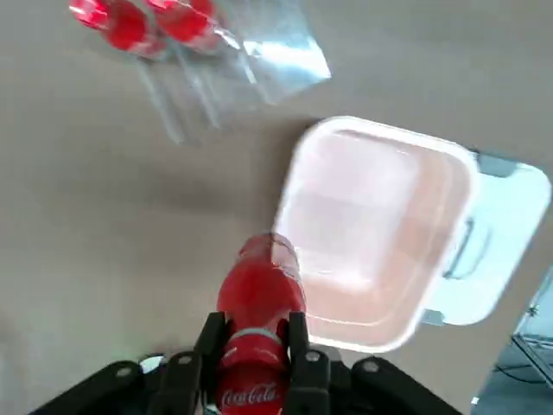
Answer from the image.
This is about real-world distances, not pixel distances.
The distance from point (233, 250) to point (441, 86) is 434 mm.
Of the two, point (268, 97) and point (233, 250), the one nearest the camera is point (268, 97).
Point (452, 246) lies at roughly 454 mm from the camera.
From where the picture was taken, point (186, 150) is about 547 mm away.
Taking depth into account, point (434, 131) and point (186, 150) are 402 mm apart.
